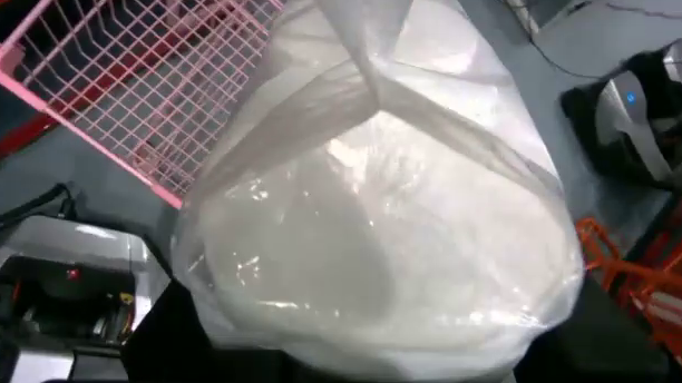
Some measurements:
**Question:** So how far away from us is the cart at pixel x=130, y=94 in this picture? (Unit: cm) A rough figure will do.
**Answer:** 106

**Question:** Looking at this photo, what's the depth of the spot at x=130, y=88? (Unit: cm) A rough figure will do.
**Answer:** 105

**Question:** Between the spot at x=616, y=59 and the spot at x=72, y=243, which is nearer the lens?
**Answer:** spot at x=72, y=243

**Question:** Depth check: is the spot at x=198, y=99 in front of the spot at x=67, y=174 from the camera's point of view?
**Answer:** No.

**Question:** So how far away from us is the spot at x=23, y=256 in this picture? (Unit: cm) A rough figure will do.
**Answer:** 81

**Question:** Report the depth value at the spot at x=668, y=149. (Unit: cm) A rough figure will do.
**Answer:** 146

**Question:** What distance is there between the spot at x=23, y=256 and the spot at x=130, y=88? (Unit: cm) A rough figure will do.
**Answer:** 51

